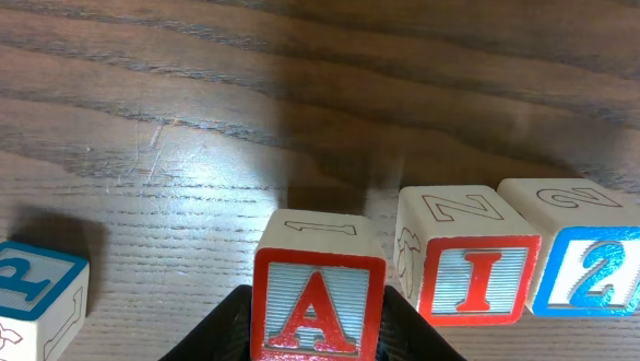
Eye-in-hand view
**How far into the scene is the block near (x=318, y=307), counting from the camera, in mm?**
81 mm

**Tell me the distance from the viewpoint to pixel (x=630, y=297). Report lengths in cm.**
10 cm

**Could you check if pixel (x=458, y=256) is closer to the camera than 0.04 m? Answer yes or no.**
No

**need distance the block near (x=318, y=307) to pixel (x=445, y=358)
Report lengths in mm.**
30 mm

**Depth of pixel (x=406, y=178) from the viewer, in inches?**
5 in

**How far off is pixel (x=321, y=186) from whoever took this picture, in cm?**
11 cm

